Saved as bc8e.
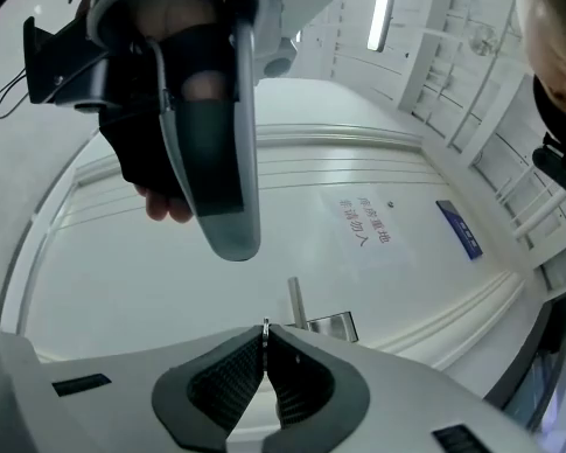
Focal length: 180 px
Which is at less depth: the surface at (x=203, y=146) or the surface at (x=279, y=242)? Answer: The surface at (x=203, y=146).
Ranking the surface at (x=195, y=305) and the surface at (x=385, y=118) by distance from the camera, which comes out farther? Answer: The surface at (x=385, y=118).
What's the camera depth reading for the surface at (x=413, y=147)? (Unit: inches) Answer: About 35.0 in.
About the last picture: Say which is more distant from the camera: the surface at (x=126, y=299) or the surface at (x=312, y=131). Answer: The surface at (x=312, y=131).
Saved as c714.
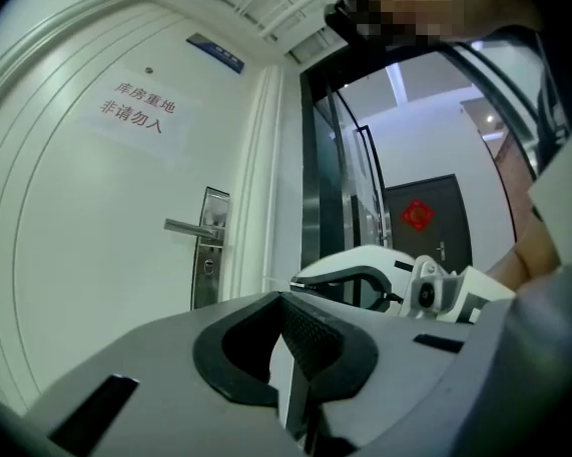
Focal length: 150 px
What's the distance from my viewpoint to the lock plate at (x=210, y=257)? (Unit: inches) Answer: About 13.6 in.
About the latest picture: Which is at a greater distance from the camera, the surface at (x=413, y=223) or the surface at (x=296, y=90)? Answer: The surface at (x=413, y=223).
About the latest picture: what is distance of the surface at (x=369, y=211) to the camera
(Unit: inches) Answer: About 34.9 in.
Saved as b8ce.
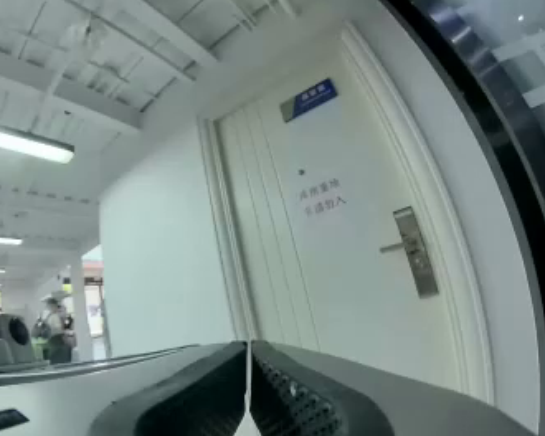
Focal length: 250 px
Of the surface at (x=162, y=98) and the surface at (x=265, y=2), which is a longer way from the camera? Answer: The surface at (x=162, y=98).
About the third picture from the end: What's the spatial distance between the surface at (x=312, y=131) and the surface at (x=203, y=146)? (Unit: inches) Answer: About 32.6 in.
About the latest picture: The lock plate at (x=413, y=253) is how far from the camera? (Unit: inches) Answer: About 32.2 in.
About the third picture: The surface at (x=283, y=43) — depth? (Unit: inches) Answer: About 48.4 in.
